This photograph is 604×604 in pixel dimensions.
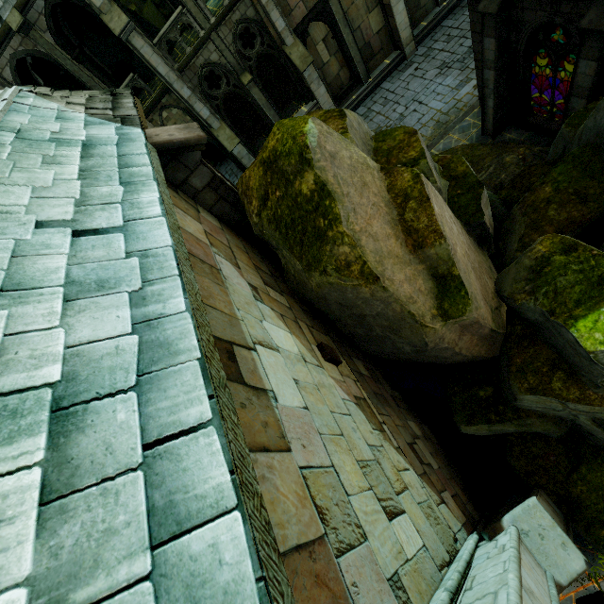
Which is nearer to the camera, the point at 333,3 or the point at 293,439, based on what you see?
the point at 293,439

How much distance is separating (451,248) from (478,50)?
13347 millimetres

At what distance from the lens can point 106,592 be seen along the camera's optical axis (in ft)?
3.77

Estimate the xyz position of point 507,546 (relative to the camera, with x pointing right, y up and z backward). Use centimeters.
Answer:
(224, -268, -330)

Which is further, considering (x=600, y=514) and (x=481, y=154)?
(x=481, y=154)

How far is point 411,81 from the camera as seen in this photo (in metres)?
18.5

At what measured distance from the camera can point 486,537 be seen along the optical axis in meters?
4.05

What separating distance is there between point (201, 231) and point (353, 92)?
20664 millimetres

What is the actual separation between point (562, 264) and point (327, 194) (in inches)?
137

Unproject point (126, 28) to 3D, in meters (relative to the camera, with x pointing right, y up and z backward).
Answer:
(-7.86, 12.27, -13.56)

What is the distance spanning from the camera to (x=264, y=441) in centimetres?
249

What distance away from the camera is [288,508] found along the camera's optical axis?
218cm

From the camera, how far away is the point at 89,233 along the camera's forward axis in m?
2.72

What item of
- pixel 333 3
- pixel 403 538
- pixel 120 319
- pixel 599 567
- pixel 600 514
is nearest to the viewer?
pixel 120 319

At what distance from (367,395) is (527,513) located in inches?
107

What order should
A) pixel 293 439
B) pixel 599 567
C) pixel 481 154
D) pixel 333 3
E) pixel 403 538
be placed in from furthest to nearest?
pixel 333 3 > pixel 481 154 > pixel 599 567 > pixel 403 538 > pixel 293 439

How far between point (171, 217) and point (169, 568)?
10.0 ft

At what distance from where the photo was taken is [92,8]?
43.6ft

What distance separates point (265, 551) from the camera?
1.40 m

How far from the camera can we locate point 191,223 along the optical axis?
4.75 meters

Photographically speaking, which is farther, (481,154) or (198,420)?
(481,154)

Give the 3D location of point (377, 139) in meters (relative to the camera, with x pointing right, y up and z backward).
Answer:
(1.65, 3.53, -6.54)

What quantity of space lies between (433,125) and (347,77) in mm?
7287
